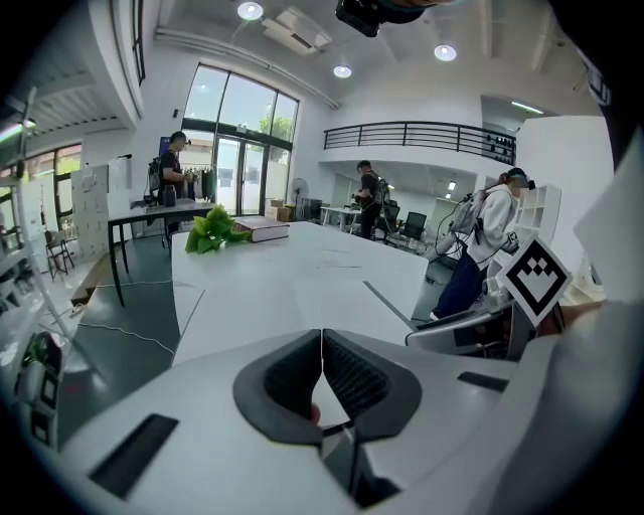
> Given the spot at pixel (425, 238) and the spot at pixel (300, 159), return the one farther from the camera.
Of the spot at pixel (425, 238) and the spot at pixel (300, 159), the one farther from the camera is the spot at pixel (300, 159).
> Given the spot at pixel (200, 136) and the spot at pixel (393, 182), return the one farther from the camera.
Of the spot at pixel (200, 136) and the spot at pixel (393, 182), the one farther from the camera is the spot at pixel (393, 182).
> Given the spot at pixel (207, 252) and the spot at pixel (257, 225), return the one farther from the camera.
Of the spot at pixel (207, 252) and the spot at pixel (257, 225), the one farther from the camera is the spot at pixel (257, 225).
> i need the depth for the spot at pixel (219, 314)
In camera coordinates, the spot at pixel (219, 314) has a depth of 0.6 ft.
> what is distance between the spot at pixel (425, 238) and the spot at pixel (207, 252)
The spot at pixel (207, 252) lies at a distance from the spot at pixel (425, 238) of about 13.4 ft.
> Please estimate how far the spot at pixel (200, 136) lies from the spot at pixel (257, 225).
The spot at pixel (200, 136) and the spot at pixel (257, 225) sit about 14.5 ft from each other.
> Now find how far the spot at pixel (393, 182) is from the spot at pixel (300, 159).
Taking depth into account, the spot at pixel (300, 159) and the spot at pixel (393, 182) are 11.2 ft apart.
